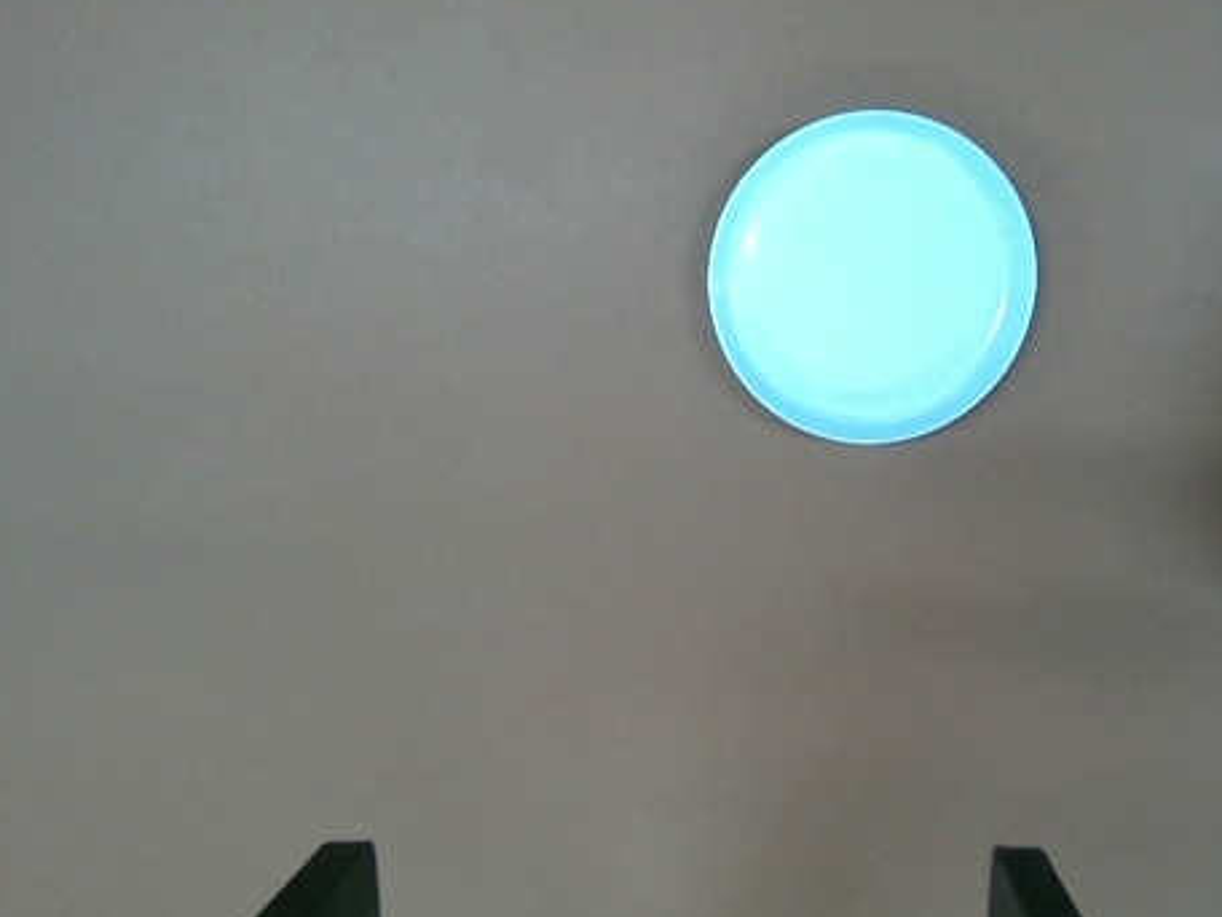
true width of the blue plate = 186 mm
